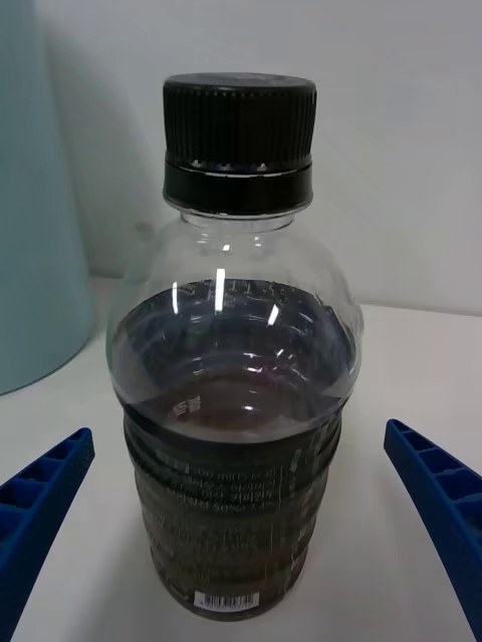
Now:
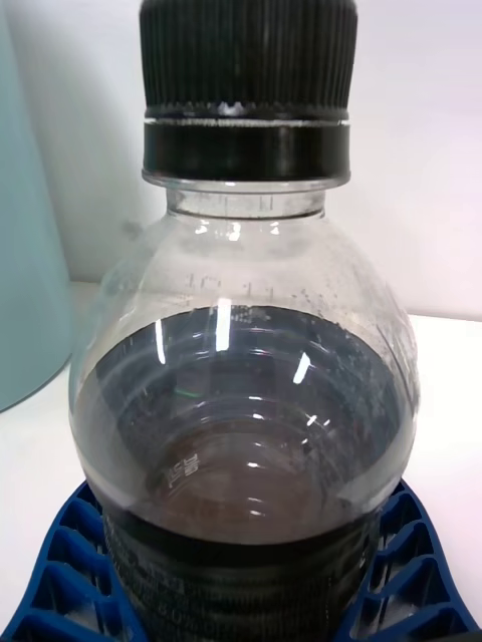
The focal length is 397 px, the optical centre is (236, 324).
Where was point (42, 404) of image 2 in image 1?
[66, 377]
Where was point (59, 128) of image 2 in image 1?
[83, 140]
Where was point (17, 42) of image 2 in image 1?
[51, 68]
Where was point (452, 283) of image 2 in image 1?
[431, 277]
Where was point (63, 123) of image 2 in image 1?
[87, 136]
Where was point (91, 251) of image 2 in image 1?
[108, 248]
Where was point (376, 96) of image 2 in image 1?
[357, 113]
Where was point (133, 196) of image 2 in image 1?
[146, 199]
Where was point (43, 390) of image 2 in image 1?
[67, 366]
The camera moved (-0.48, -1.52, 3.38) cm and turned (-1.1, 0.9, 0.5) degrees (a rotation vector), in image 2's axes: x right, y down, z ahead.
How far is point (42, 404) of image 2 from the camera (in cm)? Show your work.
In image 1: (66, 377)
Lens distortion: small
Corrected for the turn = (66, 377) rotated by (1.1, -0.9, -0.5) degrees = (59, 371)
Shift in y = 371 - 404 = -33 px
Pixels from centre = 371 - 324 = 47 px
Depth = (focal length · move down - pixels from centre · move ahead) / shift = (397 · (-1.52) - 47 · 3.38) / (-33) = (-603.44 - 158.86) / (-33) = -762.3 / (-33) = 23.1 cm
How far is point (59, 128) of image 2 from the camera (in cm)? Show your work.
In image 1: (83, 140)
Lens distortion: small
Corrected for the turn = (83, 140) rotated by (1.1, -0.9, -0.5) degrees = (73, 131)
Shift in x = 73 - 59 = 14 px
Pixels from centre = 73 - 236 = -163 px
Depth = (focal length · move right - pixels from centre · move ahead) / shift = (397 · (-0.48) - (-163) · 3.38) / 14 = (-190.56 - (-550.94)) / 14 = 360.38 / 14 = 25.7 cm
